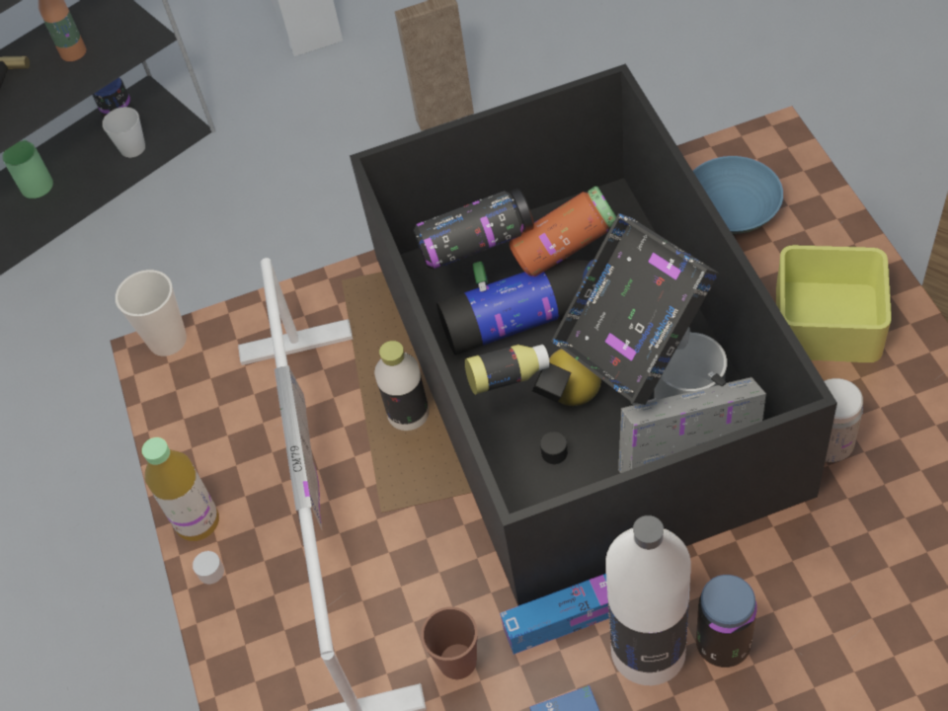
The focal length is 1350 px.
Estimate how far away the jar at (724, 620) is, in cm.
147.1
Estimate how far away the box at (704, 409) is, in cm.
167.4
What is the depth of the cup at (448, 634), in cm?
158.1
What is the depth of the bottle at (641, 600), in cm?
141.8
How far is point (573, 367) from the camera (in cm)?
174.5
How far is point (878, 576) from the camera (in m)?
1.622
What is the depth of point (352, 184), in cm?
318.6
